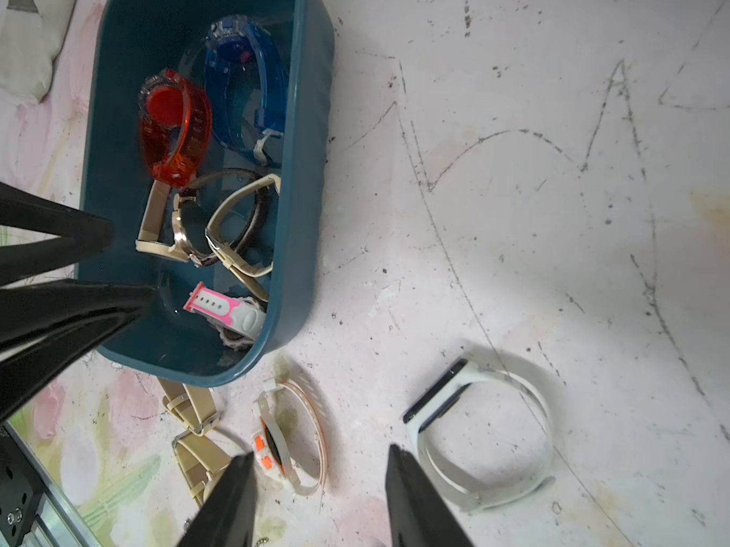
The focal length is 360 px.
<question>I'd like the distance from the camera to the surface at 341,435.
(A) 48.0 centimetres
(B) 22.3 centimetres</question>
<answer>(B) 22.3 centimetres</answer>
<question>In this picture, how far from the camera is the surface at 555,329?
(A) 90.2 centimetres
(B) 41.4 centimetres
(C) 19.0 centimetres</question>
<answer>(C) 19.0 centimetres</answer>
<question>The surface at 368,23 closer than the surface at 684,223?
(A) Yes
(B) No</question>
<answer>(B) No</answer>
